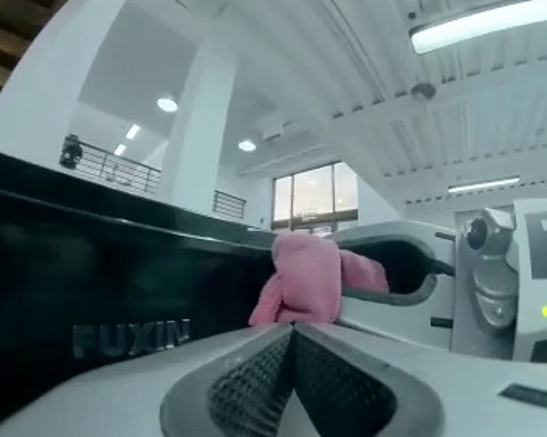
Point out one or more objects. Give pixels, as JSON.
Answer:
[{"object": "pink cloth", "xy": [307, 278]}]

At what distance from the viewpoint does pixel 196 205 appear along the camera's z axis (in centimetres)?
110.5

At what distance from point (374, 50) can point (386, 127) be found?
3.900 ft

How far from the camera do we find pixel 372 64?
171.1 centimetres

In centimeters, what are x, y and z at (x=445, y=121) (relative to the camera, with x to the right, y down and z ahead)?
(206.2, -116.1, 226.1)

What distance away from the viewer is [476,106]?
188.3cm

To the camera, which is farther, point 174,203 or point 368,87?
point 368,87

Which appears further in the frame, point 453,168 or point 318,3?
point 453,168

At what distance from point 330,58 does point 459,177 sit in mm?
3185

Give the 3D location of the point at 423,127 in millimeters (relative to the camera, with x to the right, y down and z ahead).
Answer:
(1869, -1128, 2460)

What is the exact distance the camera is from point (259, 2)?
128.8 centimetres

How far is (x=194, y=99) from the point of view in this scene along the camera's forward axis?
113.7 cm

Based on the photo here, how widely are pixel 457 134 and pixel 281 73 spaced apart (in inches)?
96.81

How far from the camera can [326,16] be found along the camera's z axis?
134.6 centimetres

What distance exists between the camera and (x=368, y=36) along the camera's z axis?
1.452 meters

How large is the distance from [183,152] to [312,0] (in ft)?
4.572

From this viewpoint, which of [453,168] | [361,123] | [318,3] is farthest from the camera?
[453,168]

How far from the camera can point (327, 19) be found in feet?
4.491
